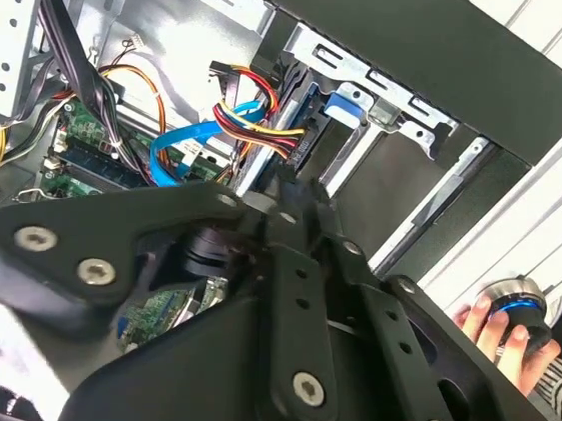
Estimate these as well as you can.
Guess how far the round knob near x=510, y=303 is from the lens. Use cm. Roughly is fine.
42 centimeters
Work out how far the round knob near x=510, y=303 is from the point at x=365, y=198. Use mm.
230 millimeters
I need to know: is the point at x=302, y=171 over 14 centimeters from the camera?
Yes
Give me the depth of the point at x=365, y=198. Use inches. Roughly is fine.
12 inches
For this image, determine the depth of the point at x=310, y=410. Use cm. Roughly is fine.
6 centimeters
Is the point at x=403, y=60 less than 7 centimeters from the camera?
No
